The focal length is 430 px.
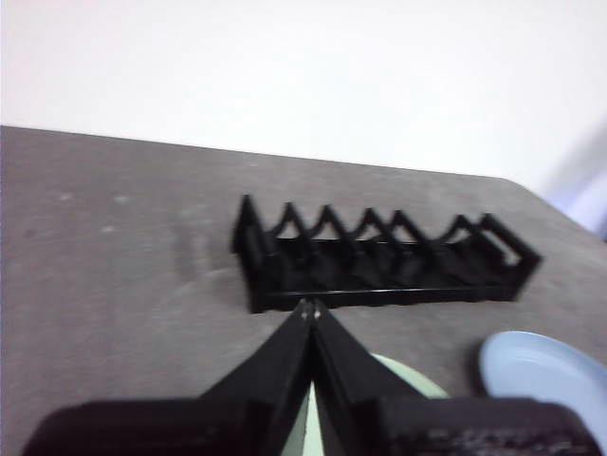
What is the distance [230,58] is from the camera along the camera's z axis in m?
0.695

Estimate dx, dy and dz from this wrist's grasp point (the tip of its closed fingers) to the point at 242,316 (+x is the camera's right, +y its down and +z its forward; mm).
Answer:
(-71, 61, 318)

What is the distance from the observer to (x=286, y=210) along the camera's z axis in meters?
0.512

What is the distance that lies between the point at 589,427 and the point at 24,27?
0.838m

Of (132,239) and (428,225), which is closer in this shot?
(132,239)

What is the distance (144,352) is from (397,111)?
68.5cm

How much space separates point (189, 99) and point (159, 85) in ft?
0.160

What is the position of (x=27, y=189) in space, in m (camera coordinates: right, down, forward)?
(-0.337, -0.047, 0.514)

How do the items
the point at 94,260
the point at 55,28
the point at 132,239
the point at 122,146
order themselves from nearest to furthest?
the point at 94,260
the point at 132,239
the point at 55,28
the point at 122,146

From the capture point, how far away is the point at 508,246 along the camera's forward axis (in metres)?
0.617

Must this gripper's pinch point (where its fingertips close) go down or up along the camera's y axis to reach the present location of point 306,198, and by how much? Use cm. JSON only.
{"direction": "up", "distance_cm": 8.0}

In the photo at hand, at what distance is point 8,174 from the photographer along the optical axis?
52.9 centimetres

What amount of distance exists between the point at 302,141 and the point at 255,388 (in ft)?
2.544

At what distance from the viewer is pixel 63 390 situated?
323 mm

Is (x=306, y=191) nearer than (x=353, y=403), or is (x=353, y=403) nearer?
(x=353, y=403)

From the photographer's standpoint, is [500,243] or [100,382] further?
[500,243]

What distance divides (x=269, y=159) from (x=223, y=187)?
0.550 feet

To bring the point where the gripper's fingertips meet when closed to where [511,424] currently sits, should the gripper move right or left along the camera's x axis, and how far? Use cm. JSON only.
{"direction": "right", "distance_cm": 2.4}

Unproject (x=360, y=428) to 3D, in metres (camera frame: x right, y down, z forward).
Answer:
(0.008, 0.030, 0.066)

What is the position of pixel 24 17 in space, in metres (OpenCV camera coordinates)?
(-0.382, -0.281, 0.571)

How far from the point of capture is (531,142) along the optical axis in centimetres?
106.9

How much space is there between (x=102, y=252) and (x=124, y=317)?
9.9cm

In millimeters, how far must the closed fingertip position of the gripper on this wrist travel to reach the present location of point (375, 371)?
37

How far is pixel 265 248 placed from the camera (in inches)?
16.56

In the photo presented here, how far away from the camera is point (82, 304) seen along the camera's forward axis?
39.5 cm

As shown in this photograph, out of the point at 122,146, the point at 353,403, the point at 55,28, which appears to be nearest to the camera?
the point at 353,403

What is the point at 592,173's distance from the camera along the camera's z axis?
1.235 metres
